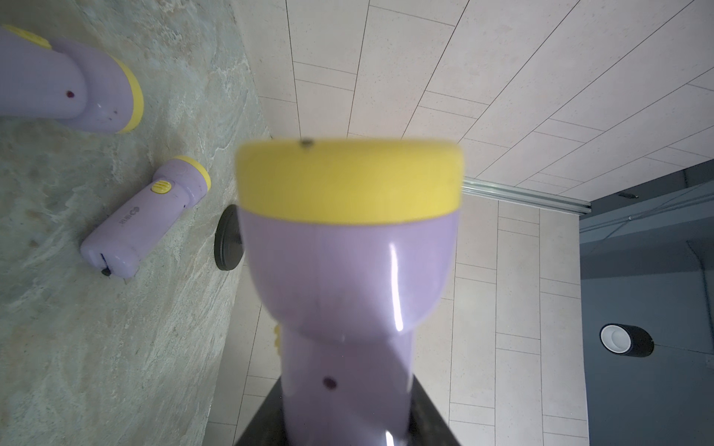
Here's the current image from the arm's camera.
How far is the spot at [423, 127] to the spot at [93, 423] (centimetres)?
64.7cm or so.

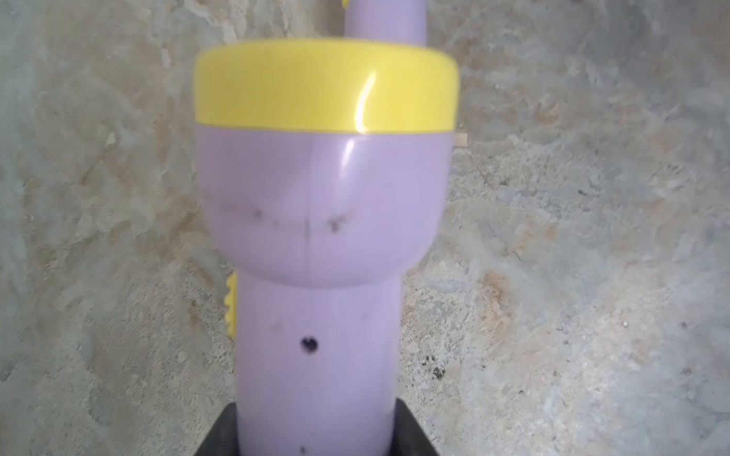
How far is the spot at [368, 410] to the spot at [579, 144] (centimetres)?
15.3cm or so.

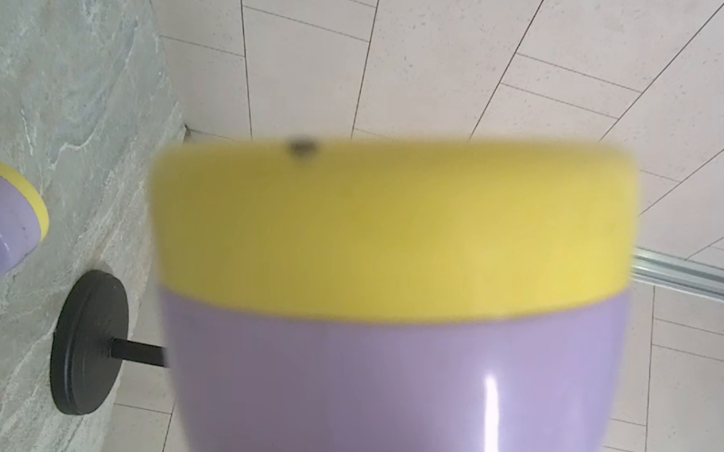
How far is the spot at [677, 98] to the spot at [279, 80] (centimetres)?
39.4cm or so.

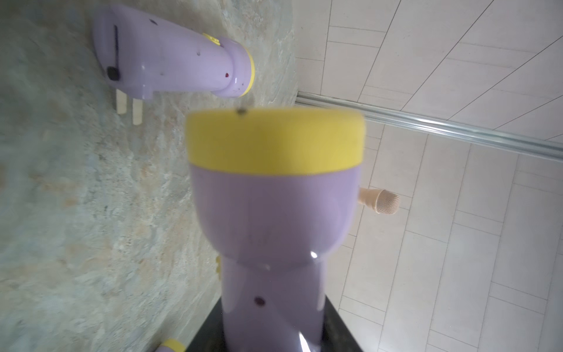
How far is the spot at [378, 89] to the spot at [44, 134] (centimetres)?
65.2cm or so.

